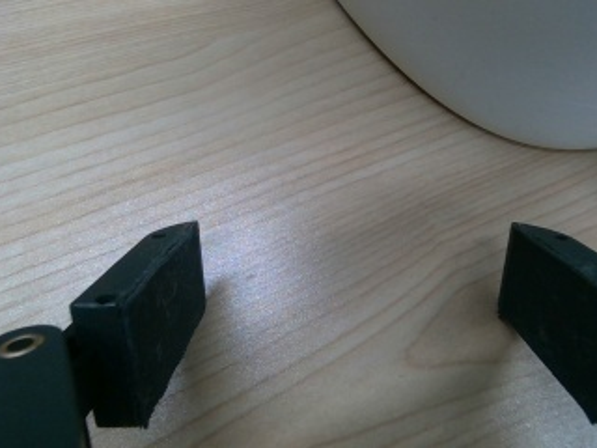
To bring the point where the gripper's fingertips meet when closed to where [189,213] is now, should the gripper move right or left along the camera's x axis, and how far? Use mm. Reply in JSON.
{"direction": "left", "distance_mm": 45}

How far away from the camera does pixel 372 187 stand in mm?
122

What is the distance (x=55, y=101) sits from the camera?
0.140m

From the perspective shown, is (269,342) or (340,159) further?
(340,159)

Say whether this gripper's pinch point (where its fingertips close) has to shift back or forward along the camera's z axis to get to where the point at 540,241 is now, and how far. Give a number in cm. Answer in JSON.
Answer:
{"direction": "back", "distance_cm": 3.7}

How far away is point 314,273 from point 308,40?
0.313 feet

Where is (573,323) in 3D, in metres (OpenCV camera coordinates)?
(0.047, 0.017, 0.067)

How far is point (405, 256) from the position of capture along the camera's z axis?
0.364ft

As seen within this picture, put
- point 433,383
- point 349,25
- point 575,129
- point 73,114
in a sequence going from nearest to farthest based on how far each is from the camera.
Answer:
point 433,383 → point 575,129 → point 73,114 → point 349,25

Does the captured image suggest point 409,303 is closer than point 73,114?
Yes

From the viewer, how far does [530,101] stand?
11.3cm

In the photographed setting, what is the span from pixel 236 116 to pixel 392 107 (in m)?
0.053

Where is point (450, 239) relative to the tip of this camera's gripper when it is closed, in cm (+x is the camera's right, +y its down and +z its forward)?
(2.9, -0.3, 0.0)

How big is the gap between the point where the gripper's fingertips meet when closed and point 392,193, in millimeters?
24

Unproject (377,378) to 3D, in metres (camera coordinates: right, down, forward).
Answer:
(0.019, 0.037, 0.095)

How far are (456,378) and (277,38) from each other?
132 mm

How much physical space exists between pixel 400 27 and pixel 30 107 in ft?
0.413

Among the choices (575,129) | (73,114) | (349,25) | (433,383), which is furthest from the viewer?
(349,25)

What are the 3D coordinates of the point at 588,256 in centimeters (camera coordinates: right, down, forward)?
(5.1, 0.6, 6.9)

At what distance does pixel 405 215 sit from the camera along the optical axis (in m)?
0.117

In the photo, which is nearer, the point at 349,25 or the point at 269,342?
the point at 269,342

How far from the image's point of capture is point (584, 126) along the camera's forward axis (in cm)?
11.4

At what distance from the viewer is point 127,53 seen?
0.498 ft

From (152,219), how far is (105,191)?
0.72 inches

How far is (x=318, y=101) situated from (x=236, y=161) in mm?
37

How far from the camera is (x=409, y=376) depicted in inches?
3.76

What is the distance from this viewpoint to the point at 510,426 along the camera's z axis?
9.0cm
